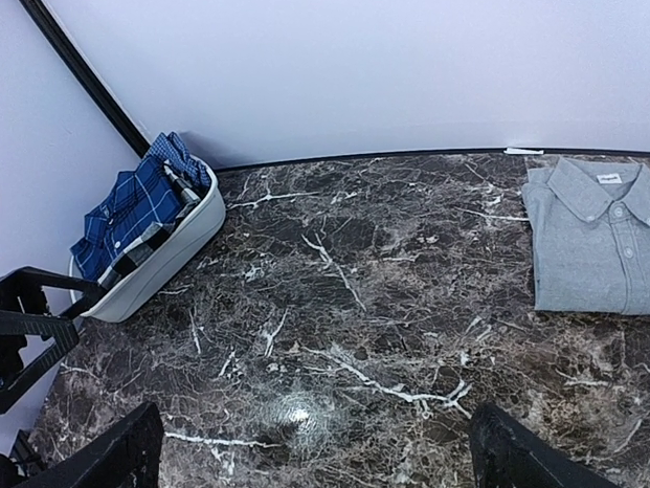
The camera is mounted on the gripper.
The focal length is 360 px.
distance camera the spot at pixel (188, 460)
about 36.9 centimetres

What's the distance to the spot at pixel (232, 70) from the camera position?
about 56.1 centimetres

The spot at pixel (573, 42) — depth?
about 34.5 centimetres

